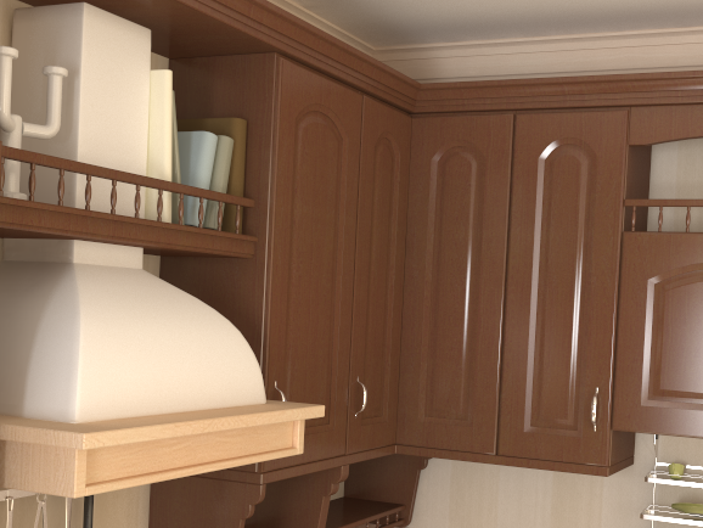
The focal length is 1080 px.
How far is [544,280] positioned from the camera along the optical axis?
2.83 meters

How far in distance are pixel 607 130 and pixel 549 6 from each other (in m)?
0.36

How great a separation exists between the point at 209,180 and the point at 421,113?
913mm

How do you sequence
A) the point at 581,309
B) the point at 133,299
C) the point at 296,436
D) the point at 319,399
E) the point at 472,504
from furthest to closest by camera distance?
the point at 472,504 > the point at 581,309 > the point at 319,399 > the point at 296,436 > the point at 133,299

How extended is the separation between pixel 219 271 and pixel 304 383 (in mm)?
335

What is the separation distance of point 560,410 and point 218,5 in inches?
53.1

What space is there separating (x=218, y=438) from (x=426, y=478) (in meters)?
1.39

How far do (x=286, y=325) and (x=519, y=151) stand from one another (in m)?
0.85

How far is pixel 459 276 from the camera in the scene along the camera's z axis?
2938 mm

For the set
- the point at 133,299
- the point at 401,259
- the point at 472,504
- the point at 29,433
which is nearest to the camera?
the point at 29,433

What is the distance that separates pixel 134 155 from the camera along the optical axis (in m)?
2.15

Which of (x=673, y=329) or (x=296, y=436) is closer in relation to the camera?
(x=296, y=436)

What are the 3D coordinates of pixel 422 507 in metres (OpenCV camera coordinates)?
(0.22, 0.75, 3.27)

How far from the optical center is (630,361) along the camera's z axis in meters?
2.71

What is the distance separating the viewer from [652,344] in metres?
2.69

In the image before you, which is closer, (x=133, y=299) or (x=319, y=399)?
(x=133, y=299)

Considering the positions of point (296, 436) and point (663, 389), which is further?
point (663, 389)

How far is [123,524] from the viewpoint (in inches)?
95.0

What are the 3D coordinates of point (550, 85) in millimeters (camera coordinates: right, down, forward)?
(518, -462, 2828)

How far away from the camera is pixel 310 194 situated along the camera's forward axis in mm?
2538

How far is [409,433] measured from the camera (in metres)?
2.97

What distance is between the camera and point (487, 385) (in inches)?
113

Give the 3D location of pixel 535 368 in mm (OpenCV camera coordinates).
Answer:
(488, 275, 2828)
